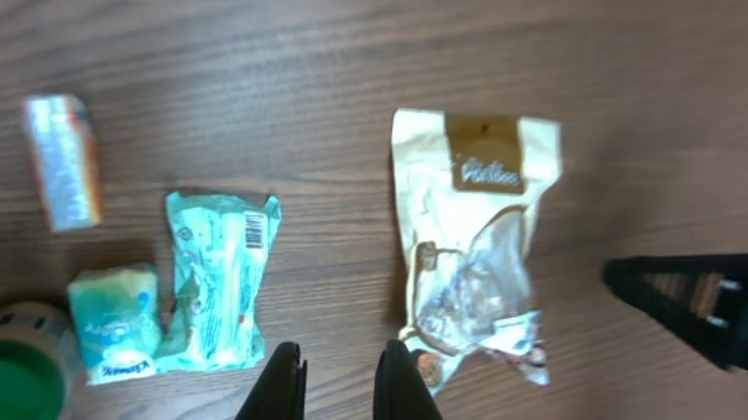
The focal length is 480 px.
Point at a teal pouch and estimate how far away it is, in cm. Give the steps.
Pixel: (223, 229)
Endpoints: (212, 368), (224, 195)
Apparent size = sqrt((224 - 212)^2 + (368 - 195)^2) = 173 px
True size: about 11.7 cm
Distance = focal length * true size / apparent size = 480 * 11.7 / 173 = 32.5 cm
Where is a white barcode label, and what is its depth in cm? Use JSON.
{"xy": [255, 220], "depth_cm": 32.8}
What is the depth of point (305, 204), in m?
0.359
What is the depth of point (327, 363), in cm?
38.6
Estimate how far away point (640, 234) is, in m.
0.462
